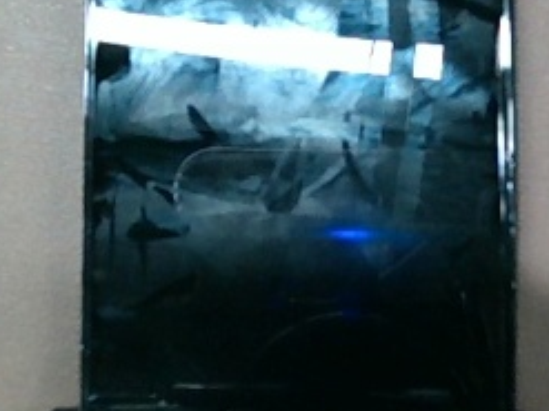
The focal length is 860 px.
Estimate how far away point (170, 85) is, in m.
0.137
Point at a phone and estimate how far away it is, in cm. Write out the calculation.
Position in the image: (303, 221)
Endpoints: (85, 279), (512, 279)
Size in the image = 512 - 85 = 427 px
Actual size ≈ 6.7 cm
Distance = focal length * actual size / size in the image = 860 * 6.7 / 427 = 13.5 cm
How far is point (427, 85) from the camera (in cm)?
13.6
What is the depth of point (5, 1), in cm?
15.4
